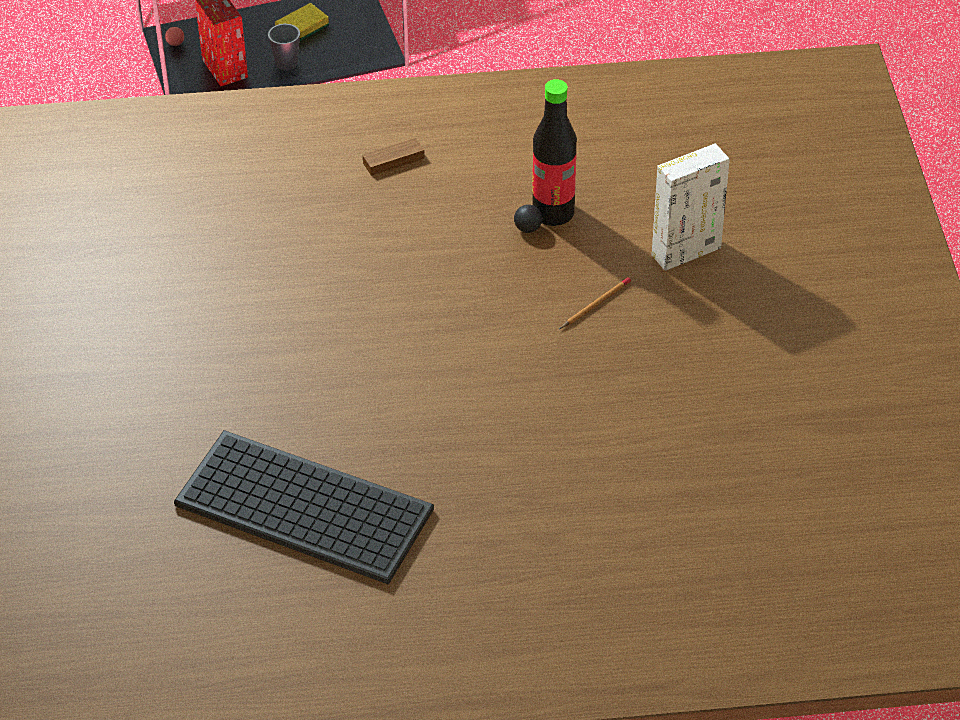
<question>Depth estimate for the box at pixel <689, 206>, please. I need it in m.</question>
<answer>3.14 m.</answer>
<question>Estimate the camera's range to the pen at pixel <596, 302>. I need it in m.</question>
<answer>3.16 m.</answer>
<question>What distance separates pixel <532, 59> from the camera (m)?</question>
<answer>4.87 m.</answer>
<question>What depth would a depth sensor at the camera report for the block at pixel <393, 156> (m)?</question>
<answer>3.34 m.</answer>
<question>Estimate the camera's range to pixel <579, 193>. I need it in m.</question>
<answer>3.31 m.</answer>
